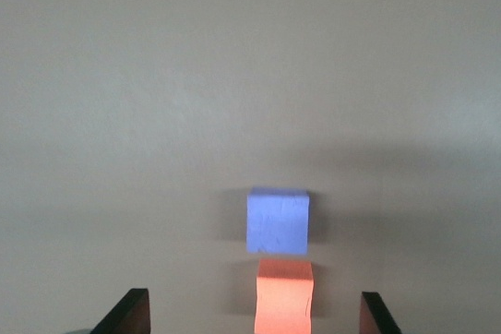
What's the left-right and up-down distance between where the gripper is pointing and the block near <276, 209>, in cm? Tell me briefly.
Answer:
Move 0.8 centimeters to the right and 1.2 centimeters up to align with the block near <276, 209>.
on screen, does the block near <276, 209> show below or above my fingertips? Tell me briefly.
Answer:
The block near <276, 209> appears above the fingertips in the camera image.
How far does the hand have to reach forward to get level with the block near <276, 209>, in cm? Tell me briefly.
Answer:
Approximately 19.6 centimeters.
